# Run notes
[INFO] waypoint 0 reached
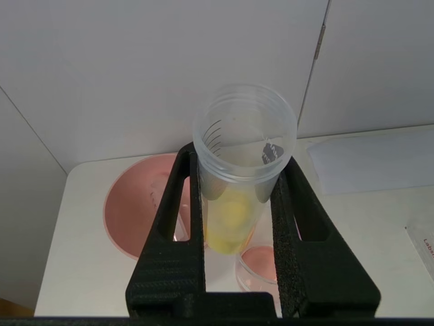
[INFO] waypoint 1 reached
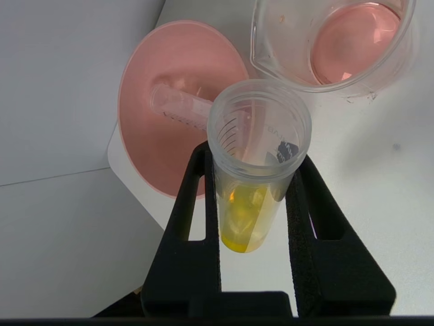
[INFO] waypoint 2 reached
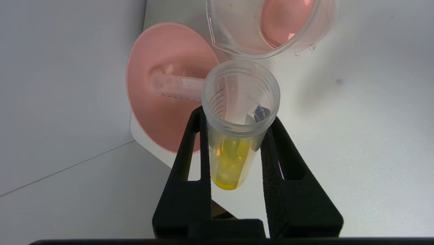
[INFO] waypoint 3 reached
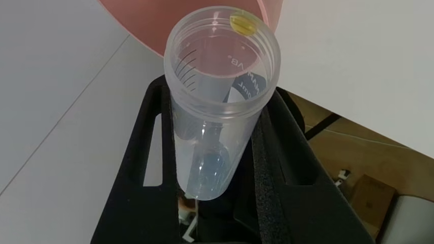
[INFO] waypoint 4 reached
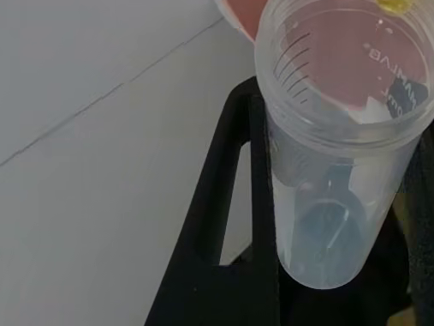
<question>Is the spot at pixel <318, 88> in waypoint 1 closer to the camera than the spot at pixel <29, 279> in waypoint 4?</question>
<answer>Yes.</answer>
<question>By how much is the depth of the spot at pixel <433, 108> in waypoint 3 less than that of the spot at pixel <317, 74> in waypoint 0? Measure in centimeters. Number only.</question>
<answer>12.6</answer>
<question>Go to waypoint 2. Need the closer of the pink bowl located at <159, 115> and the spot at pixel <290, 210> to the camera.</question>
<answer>spot at pixel <290, 210></answer>
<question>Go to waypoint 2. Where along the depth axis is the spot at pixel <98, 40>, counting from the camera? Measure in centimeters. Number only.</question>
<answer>29.2</answer>
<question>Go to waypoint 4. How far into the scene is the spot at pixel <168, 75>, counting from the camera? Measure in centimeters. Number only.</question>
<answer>44.8</answer>
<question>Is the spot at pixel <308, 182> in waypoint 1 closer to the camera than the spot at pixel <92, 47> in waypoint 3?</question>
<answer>Yes.</answer>
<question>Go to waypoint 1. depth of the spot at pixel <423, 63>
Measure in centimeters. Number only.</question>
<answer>20.9</answer>
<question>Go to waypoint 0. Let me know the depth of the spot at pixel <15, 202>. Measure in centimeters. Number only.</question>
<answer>52.0</answer>
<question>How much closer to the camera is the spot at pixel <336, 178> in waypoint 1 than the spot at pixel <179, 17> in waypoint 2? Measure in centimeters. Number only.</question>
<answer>4.9</answer>
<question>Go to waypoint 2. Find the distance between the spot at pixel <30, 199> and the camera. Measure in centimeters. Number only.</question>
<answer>30.8</answer>
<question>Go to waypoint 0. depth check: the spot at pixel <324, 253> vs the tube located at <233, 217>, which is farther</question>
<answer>tube located at <233, 217></answer>
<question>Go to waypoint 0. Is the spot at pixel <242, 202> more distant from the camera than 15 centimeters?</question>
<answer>No.</answer>
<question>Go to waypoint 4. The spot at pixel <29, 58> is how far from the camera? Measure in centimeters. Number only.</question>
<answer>33.9</answer>
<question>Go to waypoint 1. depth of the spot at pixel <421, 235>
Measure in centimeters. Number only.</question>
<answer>22.5</answer>
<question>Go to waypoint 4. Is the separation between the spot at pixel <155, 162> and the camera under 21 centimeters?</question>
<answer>No.</answer>
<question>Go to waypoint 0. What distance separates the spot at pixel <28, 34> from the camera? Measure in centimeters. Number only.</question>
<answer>30.1</answer>
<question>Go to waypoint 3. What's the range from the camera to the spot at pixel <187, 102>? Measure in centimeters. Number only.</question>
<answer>10.0</answer>
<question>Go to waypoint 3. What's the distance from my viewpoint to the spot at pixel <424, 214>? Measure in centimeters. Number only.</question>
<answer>155.0</answer>
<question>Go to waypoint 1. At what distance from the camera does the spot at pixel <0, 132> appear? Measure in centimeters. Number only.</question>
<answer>29.3</answer>
